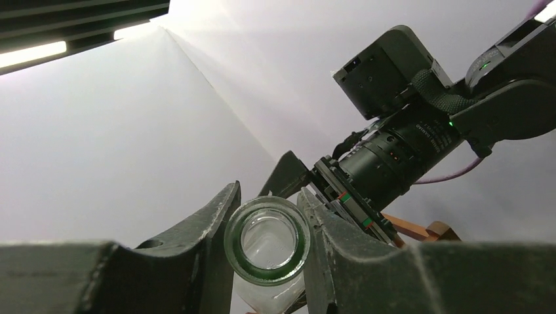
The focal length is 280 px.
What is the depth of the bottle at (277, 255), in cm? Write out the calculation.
Physical size ~ 2.8 cm
Edges: (226, 255), (307, 255)
Size in pixels = 307 - 226 = 81 px
Distance = focal length * physical size / size in pixels = 280 * 2.8 / 81 = 9.7 cm
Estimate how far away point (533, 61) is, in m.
0.174
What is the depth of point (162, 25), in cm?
88.7
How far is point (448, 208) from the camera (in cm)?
62.5
